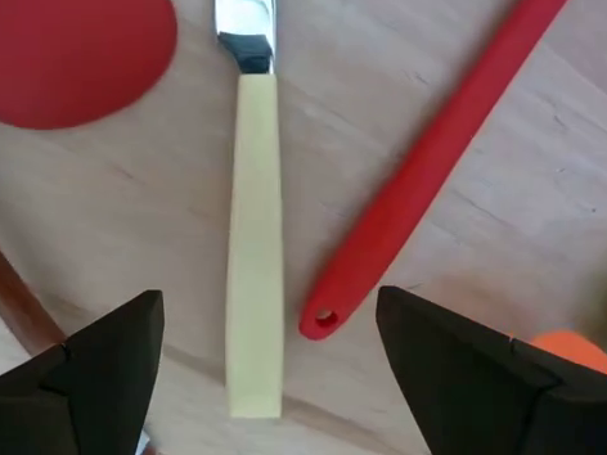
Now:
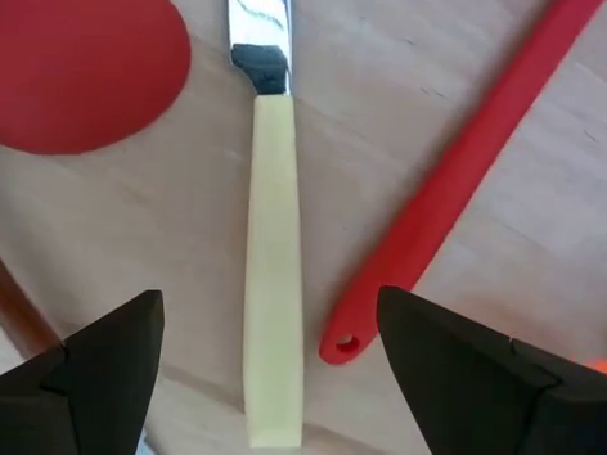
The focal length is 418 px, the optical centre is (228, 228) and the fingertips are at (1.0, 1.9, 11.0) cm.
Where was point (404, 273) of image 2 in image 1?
[381, 253]
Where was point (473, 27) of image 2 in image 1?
[454, 12]
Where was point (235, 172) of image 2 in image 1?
[219, 149]
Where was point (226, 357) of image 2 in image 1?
[209, 334]
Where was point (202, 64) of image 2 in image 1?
[188, 44]
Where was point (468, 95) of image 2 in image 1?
[446, 79]
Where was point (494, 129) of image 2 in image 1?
[470, 112]
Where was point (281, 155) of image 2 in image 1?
[264, 134]
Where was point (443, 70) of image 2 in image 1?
[422, 53]
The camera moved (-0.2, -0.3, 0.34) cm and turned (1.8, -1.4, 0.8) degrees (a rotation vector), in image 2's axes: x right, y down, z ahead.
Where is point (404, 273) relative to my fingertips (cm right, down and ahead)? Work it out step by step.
In image 1: (381, 253)
Lens distortion: small
Corrected for the turn = (381, 253) rotated by (-1.8, 1.4, -0.8) degrees = (393, 264)
Disparity in x = 393 - 404 = -11 px
Pixels from centre = 393 - 228 = 165 px
Depth = (focal length * move right - pixels from centre * move ahead) / disparity = (418 * (-0.2) - 165 * 0.34) / (-11) = (-83.6 - 56.1) / (-11) = -139.7 / (-11) = 12.7 cm
Right of the camera = (x - centre x) * depth / focal length = (404 - 228) * 12.7 / 418 = 5.3 cm
Down from the camera = (y - centre y) * depth / focal length = (273 - 228) * 12.7 / 418 = 1.4 cm
From the fingertips = (right, down, depth) - fingertips = (5.3, 1.4, 12.7) - (1.0, 1.9, 11.0) = (4.3, -0.5, 1.7) cm
Between the fingers? no
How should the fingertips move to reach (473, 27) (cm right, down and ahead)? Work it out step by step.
In image 1: (454, 12)
Lens distortion: small, but the shift is too small to rely on once the turn is undone
Depth by eye: about 11.1 cm
Right of the camera = (x - centre x) * depth / focal length = (473 - 228) * 11.1 / 418 = 6.5 cm
Down from the camera = (y - centre y) * depth / focal length = (27 - 228) * 11.1 / 418 = -5.3 cm
From the fingertips = (right, down, depth) - fingertips = (6.5, -5.3, 11.1) - (1.0, 1.9, 11.0) = (5.5, -7.2, 0.1) cm
Between the fingers? no
